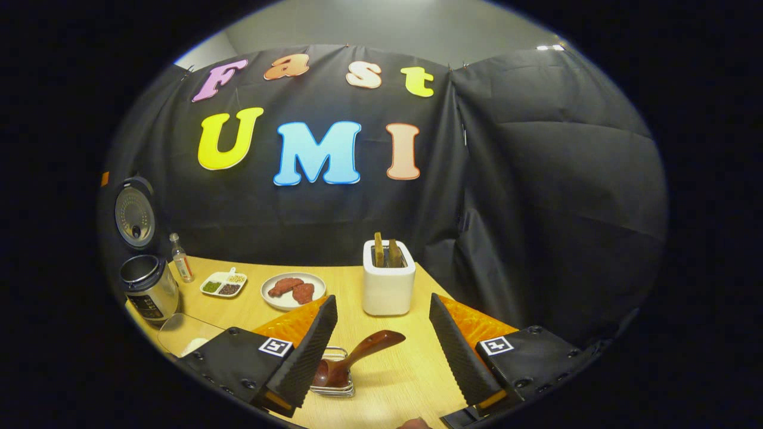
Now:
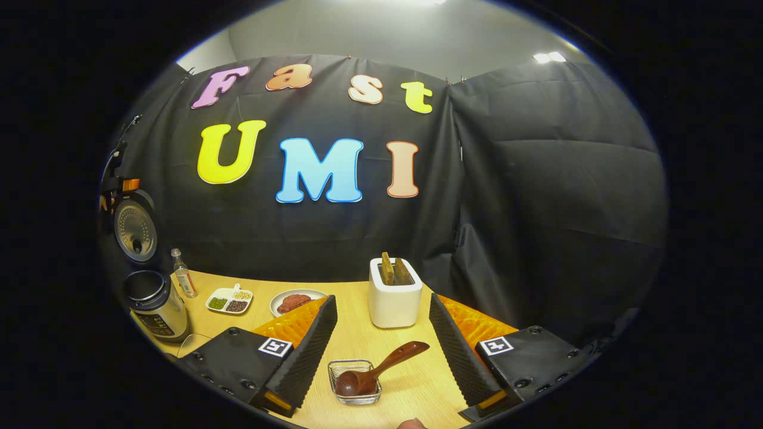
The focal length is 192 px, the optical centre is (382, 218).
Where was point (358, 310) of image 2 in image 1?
[350, 296]
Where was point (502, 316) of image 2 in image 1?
[506, 310]
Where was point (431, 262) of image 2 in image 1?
[434, 248]
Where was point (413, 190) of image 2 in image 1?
[415, 173]
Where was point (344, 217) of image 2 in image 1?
[342, 199]
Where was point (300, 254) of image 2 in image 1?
[297, 238]
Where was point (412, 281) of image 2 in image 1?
[405, 264]
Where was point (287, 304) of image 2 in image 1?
[278, 288]
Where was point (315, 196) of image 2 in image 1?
[312, 178]
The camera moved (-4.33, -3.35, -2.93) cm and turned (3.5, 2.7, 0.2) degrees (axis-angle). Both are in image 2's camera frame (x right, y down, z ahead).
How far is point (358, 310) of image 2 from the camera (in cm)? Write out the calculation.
Match in image 1: (350, 296)
Lens distortion: too large to triangulate
Estimated depth: about 52.0 cm
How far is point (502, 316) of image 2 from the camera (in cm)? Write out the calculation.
Match in image 1: (506, 310)
Lens distortion: too large to triangulate
Estimated depth: about 61.4 cm
